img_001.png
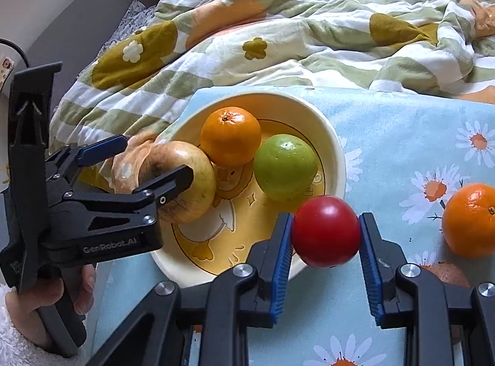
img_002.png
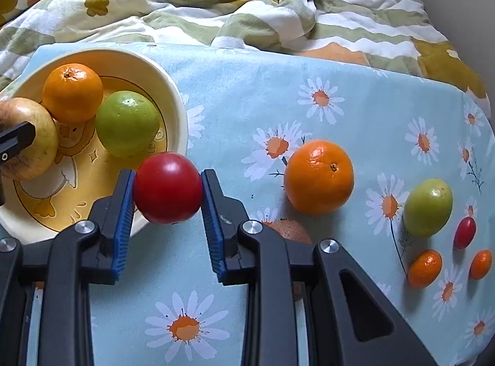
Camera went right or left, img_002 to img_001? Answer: Left.
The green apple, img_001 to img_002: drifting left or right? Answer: Left.
